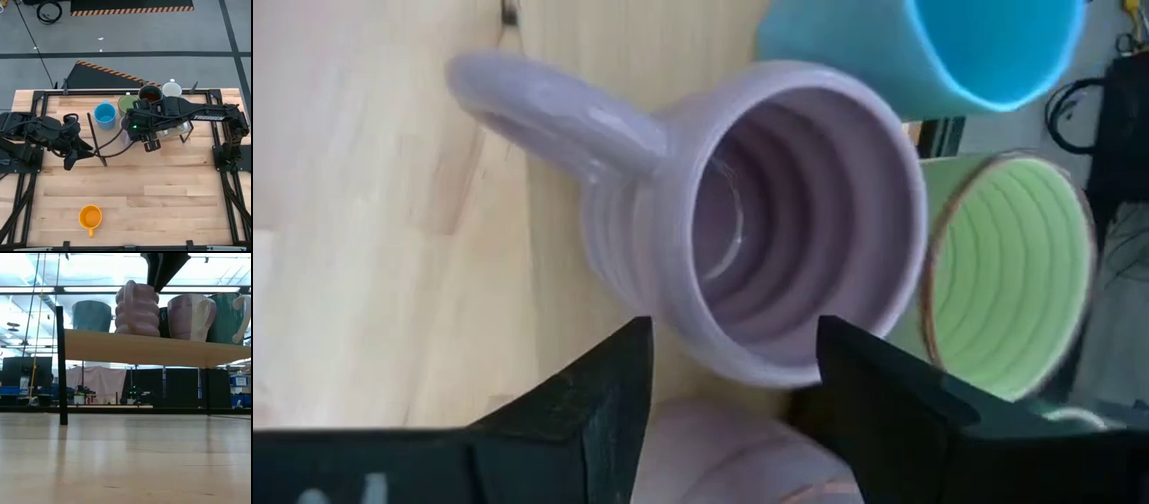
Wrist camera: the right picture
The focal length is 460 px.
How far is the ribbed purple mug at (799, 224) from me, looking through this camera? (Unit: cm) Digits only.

16.5

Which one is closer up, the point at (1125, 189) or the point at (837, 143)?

point at (837, 143)

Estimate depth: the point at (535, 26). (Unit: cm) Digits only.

18.3

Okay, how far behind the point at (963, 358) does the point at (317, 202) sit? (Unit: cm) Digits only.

11.2

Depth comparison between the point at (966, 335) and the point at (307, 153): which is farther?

point at (307, 153)

